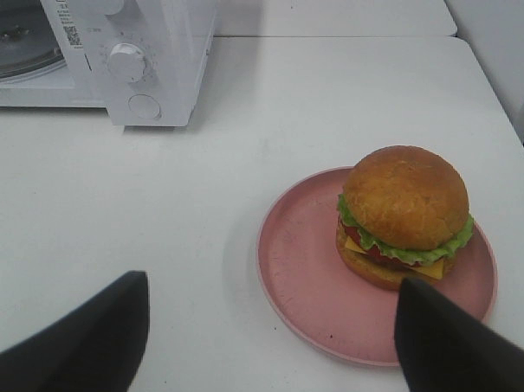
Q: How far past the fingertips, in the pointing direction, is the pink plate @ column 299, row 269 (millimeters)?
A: Approx. 238 millimeters.
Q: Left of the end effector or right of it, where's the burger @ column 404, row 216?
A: Right.
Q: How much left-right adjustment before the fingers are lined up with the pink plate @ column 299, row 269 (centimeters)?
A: Right 2.5 centimeters.
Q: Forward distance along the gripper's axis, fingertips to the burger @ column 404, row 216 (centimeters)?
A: Approx. 19.5 centimeters.
